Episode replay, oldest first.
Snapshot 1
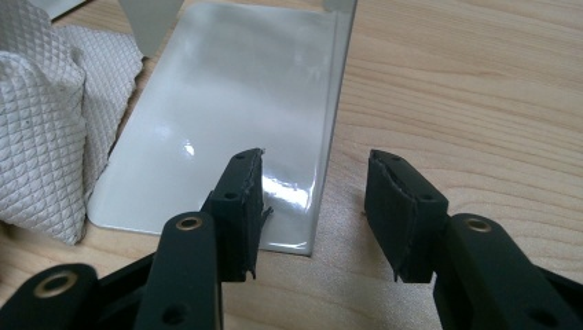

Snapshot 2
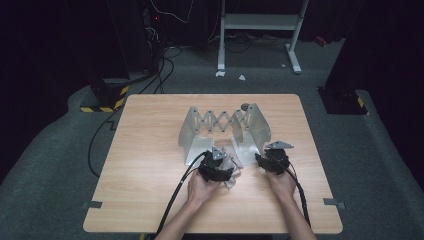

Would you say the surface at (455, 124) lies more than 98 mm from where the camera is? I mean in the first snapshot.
yep

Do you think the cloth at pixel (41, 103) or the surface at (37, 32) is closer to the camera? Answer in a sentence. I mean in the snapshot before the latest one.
Between the cloth at pixel (41, 103) and the surface at (37, 32), the lens is nearest to the cloth at pixel (41, 103).

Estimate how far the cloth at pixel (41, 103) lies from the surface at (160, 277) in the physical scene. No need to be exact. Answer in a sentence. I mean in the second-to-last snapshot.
The surface at (160, 277) and the cloth at pixel (41, 103) sit about 96 mm from each other.

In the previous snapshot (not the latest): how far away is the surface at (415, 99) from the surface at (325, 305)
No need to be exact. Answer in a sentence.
A straight line from the surface at (325, 305) to the surface at (415, 99) would be 97 mm long.

